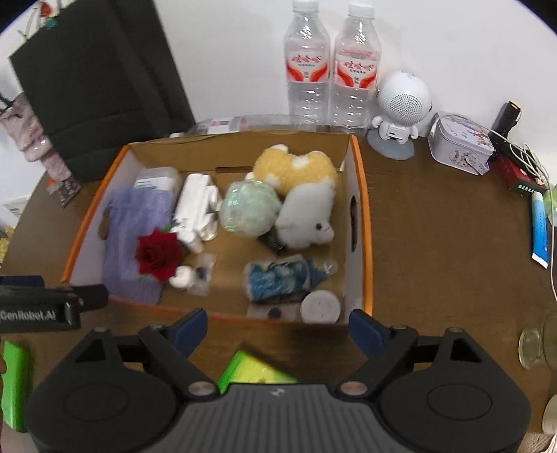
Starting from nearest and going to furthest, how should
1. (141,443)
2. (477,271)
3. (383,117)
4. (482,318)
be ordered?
(141,443), (482,318), (477,271), (383,117)

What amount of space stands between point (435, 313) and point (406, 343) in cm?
22.6

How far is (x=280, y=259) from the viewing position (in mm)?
288

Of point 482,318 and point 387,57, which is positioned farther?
point 387,57

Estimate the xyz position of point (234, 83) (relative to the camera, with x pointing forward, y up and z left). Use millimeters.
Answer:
(354, 273, 71)

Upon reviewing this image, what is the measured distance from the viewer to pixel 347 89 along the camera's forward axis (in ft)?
0.950

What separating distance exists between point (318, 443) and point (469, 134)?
46.0 cm

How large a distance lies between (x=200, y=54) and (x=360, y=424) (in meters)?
0.449

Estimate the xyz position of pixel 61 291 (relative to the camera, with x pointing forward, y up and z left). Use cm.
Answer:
(10.8, -2.3, 12.5)

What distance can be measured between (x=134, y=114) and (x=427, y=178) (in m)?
0.439

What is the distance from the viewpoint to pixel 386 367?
65 millimetres

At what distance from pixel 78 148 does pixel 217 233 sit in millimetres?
321

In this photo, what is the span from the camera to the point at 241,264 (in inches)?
11.67

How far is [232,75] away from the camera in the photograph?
339mm

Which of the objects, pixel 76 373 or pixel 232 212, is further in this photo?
pixel 232 212

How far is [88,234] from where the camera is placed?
0.264m

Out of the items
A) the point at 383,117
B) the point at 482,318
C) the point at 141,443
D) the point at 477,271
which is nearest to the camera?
the point at 141,443

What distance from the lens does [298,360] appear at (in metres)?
0.246

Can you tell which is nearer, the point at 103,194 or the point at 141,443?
the point at 141,443

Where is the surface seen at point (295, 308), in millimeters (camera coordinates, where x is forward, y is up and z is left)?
(261, -58, -18)

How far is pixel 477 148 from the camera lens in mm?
300

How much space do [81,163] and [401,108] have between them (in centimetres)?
54.4

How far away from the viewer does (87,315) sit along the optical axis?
28.0 cm
